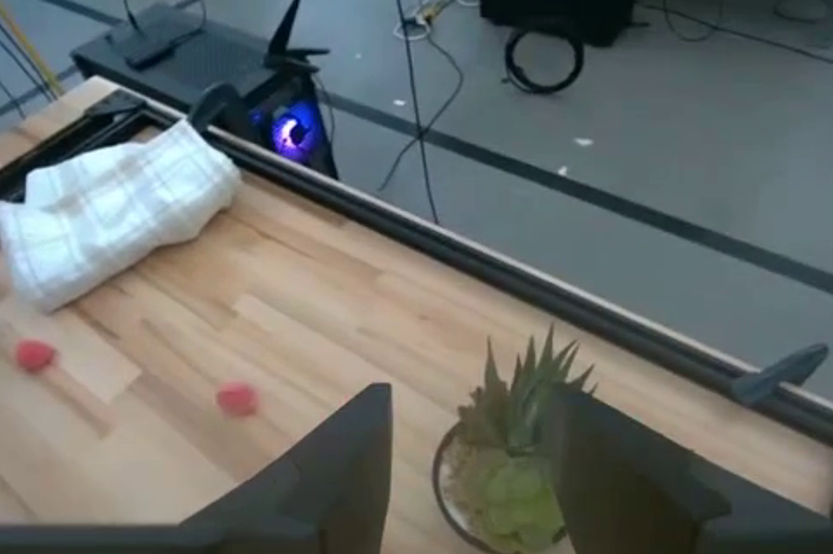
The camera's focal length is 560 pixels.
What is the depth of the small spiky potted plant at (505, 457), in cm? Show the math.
Actual size ≈ 12.8 cm
Opposite edges: (489, 553), (522, 360)
Apparent size = √((522 - 489)² + (553 - 360)²) = 196 px
Distance from the camera = focal length · actual size / apparent size = 560 · 12.8 / 196 = 36.6 cm
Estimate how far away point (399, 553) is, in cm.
40.7
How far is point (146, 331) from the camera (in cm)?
54.6
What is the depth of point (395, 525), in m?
0.419
